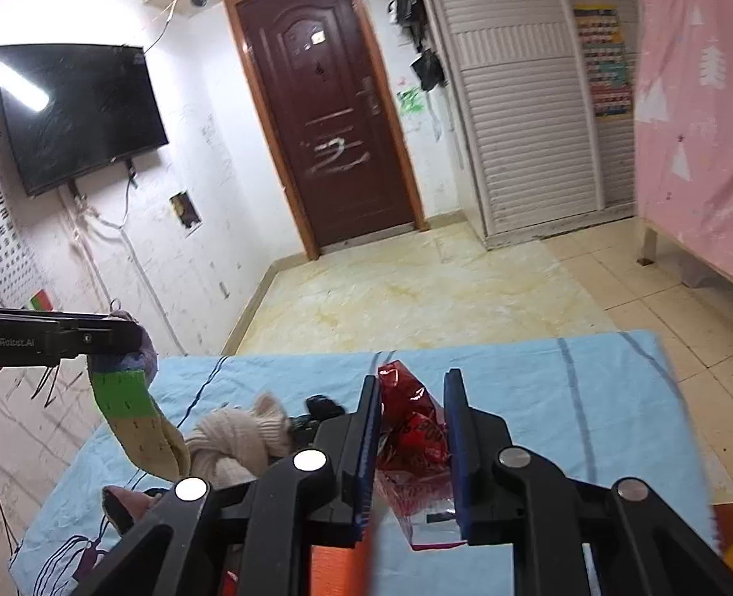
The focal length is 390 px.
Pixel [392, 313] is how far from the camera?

About 1906mm

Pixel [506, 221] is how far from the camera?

About 2088mm

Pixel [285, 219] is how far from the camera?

About 2765mm

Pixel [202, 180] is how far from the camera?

About 2099mm

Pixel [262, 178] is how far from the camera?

About 2604mm

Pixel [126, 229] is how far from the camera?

About 1373mm

